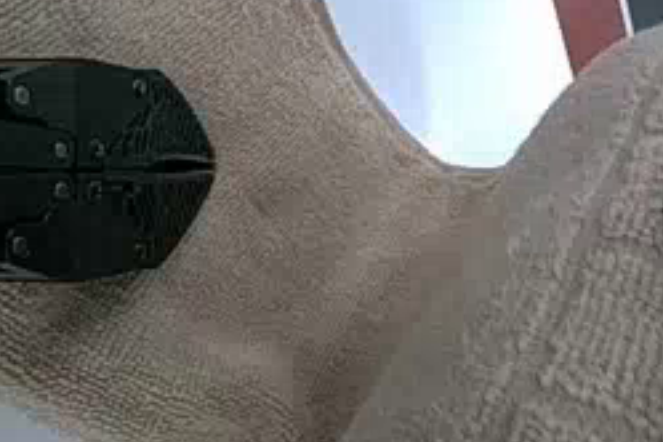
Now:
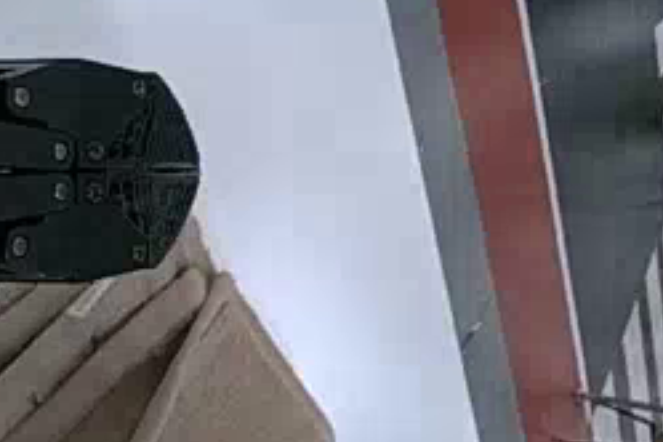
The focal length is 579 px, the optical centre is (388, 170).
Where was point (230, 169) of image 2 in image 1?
out of view
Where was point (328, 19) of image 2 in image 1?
out of view
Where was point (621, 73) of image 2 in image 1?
out of view
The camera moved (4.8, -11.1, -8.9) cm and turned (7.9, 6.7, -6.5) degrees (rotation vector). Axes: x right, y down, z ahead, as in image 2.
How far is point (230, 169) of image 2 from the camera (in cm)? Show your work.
Match in image 1: out of view, so can't triangulate
Depth by eye ≈ 34.5 cm
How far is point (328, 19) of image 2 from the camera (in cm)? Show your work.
Match in image 1: out of view, so can't triangulate
Depth by eye ≈ 42.4 cm
